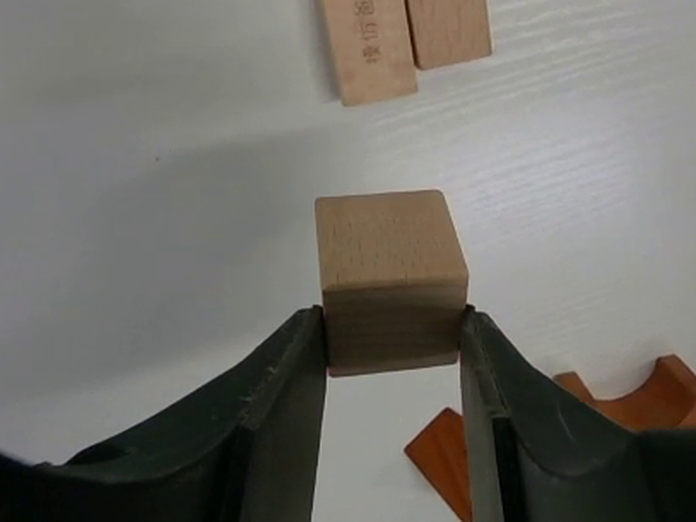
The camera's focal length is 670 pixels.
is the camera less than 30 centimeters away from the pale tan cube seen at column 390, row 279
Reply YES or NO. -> YES
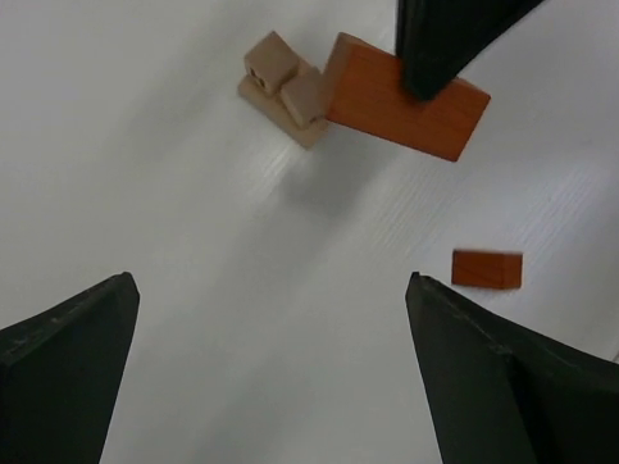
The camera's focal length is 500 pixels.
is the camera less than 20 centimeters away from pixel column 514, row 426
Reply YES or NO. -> YES
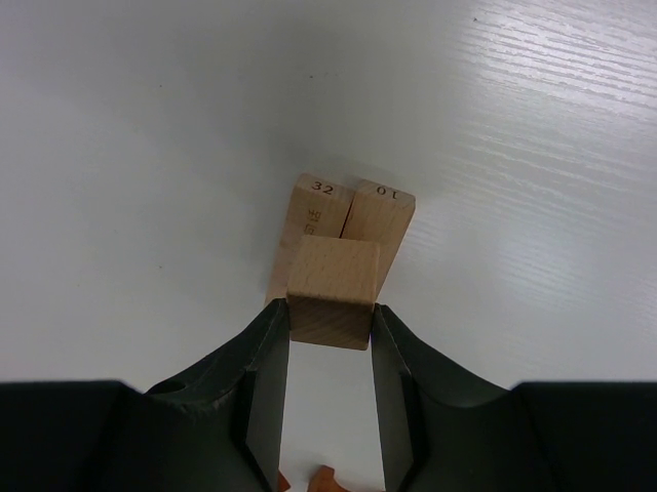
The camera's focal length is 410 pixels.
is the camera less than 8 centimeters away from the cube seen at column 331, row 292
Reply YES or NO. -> NO
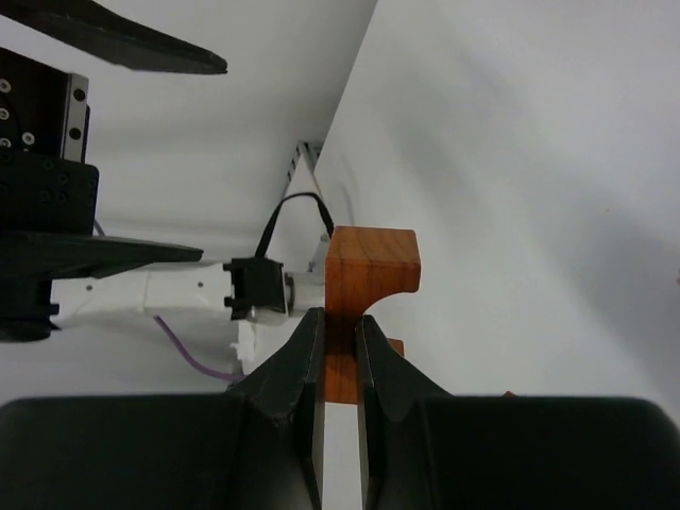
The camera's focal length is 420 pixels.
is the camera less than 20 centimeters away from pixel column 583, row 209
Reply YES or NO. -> NO
